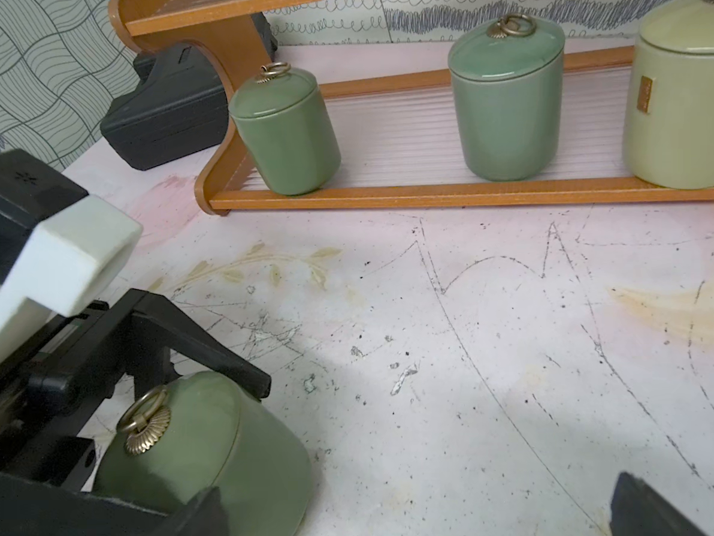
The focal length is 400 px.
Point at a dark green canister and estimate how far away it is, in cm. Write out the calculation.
Pixel: (196, 435)
Opposite edges: (127, 412), (298, 525)
Span in pixels = √((298 − 127)² + (525 − 412)²) = 205 px
True span ≈ 9.9 cm
Depth = focal length × true span / span in pixels = 400 × 9.9 / 205 = 19.3 cm
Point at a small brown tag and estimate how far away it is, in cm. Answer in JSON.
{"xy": [647, 83], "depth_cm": 24.2}
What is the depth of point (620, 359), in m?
0.241
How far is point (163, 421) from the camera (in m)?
0.181
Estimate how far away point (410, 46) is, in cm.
53.3
